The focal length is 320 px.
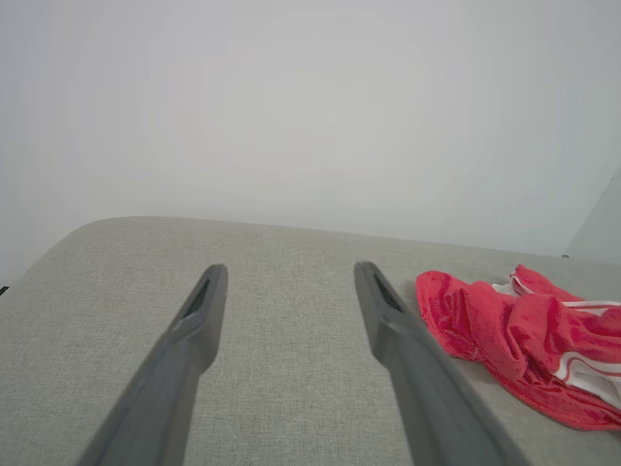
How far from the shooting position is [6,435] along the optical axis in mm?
203

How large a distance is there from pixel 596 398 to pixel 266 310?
302 millimetres

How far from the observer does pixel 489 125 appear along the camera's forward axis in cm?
59.6

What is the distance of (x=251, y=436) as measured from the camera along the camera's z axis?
23.1cm

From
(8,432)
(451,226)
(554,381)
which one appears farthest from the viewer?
(451,226)

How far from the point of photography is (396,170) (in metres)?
0.623

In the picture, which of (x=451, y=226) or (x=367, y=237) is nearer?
(x=367, y=237)

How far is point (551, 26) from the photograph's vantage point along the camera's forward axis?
0.517 metres

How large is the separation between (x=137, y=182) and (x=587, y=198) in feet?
3.120

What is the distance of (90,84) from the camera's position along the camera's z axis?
0.492 meters

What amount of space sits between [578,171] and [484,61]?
1.104 feet

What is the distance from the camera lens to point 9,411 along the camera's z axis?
0.709 feet

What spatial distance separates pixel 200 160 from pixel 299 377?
1.459 feet

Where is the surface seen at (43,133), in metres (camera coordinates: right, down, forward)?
(-0.478, -0.178, 0.525)

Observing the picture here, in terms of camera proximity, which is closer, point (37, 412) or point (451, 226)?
point (37, 412)

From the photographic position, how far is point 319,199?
25.16 inches

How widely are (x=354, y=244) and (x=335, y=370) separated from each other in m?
0.208

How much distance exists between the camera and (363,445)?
0.237m

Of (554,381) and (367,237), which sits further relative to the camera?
(367,237)

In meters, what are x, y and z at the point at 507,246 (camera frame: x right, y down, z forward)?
(0.454, 0.031, 0.751)

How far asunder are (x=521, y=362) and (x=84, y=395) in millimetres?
351

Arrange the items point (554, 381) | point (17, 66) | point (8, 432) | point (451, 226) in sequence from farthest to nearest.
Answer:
point (451, 226) > point (17, 66) > point (554, 381) > point (8, 432)

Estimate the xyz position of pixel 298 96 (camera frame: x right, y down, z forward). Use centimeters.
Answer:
(-2.1, -23.3, 53.3)
